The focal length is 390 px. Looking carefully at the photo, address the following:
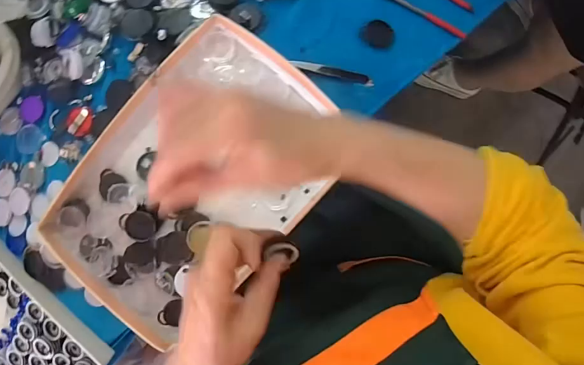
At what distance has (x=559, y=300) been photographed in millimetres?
211

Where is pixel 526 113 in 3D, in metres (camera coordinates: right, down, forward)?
(0.681, -0.223, 0.972)

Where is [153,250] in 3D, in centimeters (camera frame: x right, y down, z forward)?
(-13.8, 6.6, 36.8)

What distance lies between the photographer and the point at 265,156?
0.731 ft

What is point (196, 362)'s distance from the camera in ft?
0.800

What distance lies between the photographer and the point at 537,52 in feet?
1.946

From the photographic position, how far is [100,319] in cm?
37.6

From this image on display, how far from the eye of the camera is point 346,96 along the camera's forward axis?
0.392 meters

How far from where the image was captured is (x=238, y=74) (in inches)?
14.92

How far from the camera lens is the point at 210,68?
37.5 centimetres

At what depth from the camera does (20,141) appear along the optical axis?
1.180 feet

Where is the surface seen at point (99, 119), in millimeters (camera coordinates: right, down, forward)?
(-196, -72, 369)
